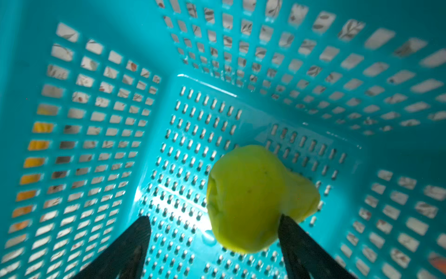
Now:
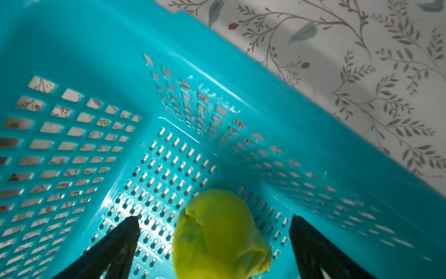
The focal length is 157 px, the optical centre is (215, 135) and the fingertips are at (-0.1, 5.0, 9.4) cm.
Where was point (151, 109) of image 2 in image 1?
[169, 68]
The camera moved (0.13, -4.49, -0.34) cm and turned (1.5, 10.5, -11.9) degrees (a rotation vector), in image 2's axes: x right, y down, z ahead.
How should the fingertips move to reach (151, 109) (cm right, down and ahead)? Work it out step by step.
Match in image 1: (169, 68)
Lens distortion: small
Without the rotation = (169, 68) rotated by (-1.5, -10.5, 11.9) degrees = (152, 57)
Parallax in y = 57 - 109 = -52 px
Pixels from centre = 57 - 135 = -78 px
Depth = (focal length · move down - pixels from centre · move ahead) / parallax = (157 · (-4.49) - (-78) · (-0.34)) / (-52) = (-704.93 - 26.52) / (-52) = -731.45 / (-52) = 14.1 cm
Right of the camera = (x - centre x) · depth / focal length = (151 - 215) · 14.1 / 157 = -5.7 cm
Down from the camera = (y - centre y) · depth / focal length = (109 - 135) · 14.1 / 157 = -2.3 cm
Offset = (right, down, depth) - fingertips = (-5.7, -2.3, 14.1) - (-0.1, 5.0, 9.4) = (-5.6, -7.3, 4.7) cm
Would the fingertips close on that exact spot? no
